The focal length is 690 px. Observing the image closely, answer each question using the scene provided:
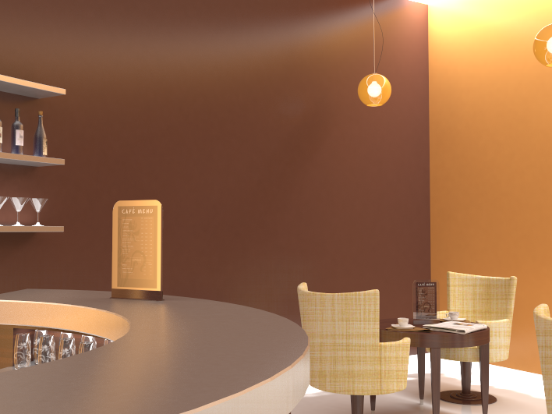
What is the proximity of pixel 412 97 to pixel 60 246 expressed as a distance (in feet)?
13.8

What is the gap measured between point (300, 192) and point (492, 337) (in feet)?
6.77

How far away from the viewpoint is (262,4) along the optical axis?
6.13 metres

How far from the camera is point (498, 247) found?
6666mm

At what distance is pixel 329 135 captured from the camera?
6.61 metres

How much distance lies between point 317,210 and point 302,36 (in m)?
1.63

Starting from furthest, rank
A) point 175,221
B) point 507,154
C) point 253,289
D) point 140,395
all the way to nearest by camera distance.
1. point 507,154
2. point 253,289
3. point 175,221
4. point 140,395

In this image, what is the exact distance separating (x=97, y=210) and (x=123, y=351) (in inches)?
131

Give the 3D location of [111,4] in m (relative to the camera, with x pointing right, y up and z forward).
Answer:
(-1.20, 1.48, 4.98)

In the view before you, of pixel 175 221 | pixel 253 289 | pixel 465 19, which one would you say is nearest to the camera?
pixel 175 221

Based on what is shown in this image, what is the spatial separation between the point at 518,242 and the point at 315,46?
2.62m

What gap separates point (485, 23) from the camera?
22.4 feet

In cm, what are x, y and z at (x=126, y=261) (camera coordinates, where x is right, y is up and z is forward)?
(-63, -23, 290)

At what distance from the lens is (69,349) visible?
2.63 m

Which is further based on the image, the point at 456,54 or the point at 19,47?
the point at 456,54

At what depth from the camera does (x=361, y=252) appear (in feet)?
22.4

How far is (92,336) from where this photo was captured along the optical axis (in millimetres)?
2638

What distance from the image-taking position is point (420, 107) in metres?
7.35

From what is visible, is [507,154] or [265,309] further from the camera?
[507,154]

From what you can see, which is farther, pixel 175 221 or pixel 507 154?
pixel 507 154

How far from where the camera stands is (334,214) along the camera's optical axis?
21.7ft

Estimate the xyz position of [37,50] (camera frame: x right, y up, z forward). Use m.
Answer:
(-1.55, 1.02, 4.45)

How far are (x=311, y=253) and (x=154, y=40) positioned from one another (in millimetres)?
2416
